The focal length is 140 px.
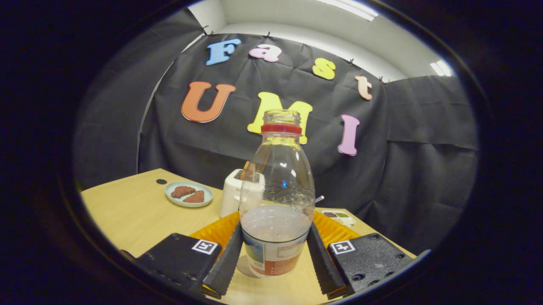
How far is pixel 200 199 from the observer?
45.3 centimetres

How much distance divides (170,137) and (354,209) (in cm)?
136.9

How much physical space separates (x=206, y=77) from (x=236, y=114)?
0.406 metres

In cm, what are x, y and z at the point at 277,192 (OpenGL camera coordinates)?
(0.1, -2.6, -9.0)

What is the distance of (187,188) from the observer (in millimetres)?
500

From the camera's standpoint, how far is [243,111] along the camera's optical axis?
724 mm

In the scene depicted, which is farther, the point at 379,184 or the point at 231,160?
the point at 379,184

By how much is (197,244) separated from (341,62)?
1.434 m

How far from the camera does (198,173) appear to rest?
696 mm

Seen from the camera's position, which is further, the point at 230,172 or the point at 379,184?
the point at 379,184

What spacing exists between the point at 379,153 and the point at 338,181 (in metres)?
0.451

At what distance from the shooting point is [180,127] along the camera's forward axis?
2.192 ft

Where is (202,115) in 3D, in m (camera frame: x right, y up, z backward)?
(-0.422, 0.282, -0.688)

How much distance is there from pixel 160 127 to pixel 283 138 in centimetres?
93.4

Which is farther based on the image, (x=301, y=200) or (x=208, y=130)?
(x=208, y=130)

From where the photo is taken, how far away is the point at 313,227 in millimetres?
101

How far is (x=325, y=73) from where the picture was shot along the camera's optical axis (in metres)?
0.809

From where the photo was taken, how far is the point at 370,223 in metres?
0.803

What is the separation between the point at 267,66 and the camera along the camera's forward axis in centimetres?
74.0

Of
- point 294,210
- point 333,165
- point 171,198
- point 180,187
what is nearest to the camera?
point 294,210

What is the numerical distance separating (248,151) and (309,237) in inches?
26.15

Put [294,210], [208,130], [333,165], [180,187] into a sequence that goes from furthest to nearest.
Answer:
[333,165]
[208,130]
[180,187]
[294,210]

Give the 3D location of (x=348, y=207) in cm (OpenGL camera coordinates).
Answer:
(51.9, -40.8, -83.9)
